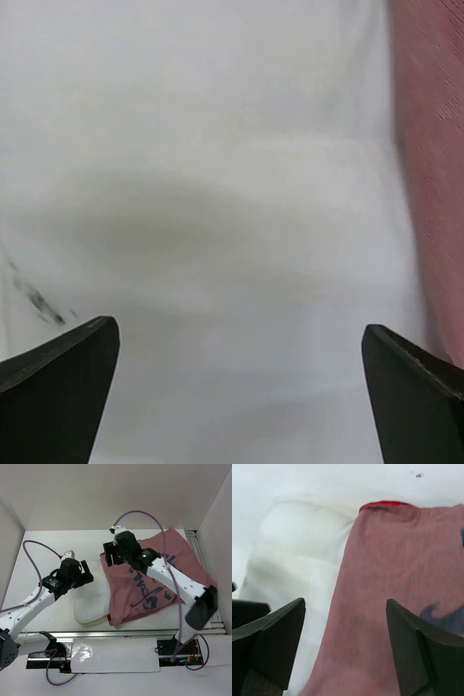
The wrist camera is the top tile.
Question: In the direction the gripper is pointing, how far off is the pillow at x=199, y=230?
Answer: 5.9cm

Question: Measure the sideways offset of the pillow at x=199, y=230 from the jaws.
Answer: 1.9cm left

